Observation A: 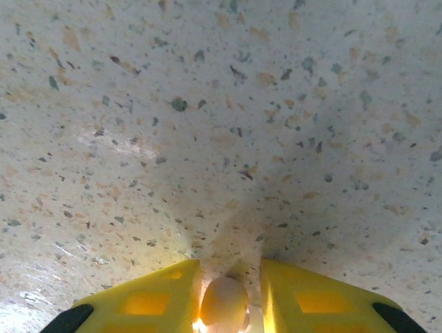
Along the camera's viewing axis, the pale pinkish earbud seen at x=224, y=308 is 9 cm out.
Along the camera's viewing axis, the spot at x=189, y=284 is 7 cm out.
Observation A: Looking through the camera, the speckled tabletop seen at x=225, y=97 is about 7 cm away.
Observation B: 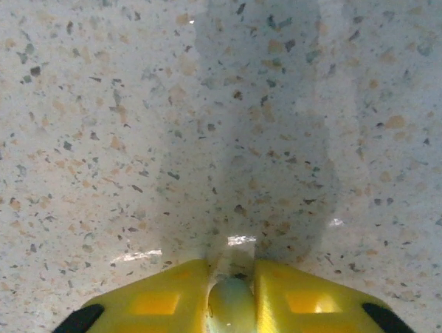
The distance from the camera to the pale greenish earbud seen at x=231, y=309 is 8 cm.
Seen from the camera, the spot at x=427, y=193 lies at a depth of 8 cm.
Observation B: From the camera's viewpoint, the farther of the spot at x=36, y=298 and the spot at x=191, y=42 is the spot at x=36, y=298.
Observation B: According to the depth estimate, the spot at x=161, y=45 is 7 cm from the camera.
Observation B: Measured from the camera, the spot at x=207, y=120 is 7 cm away.
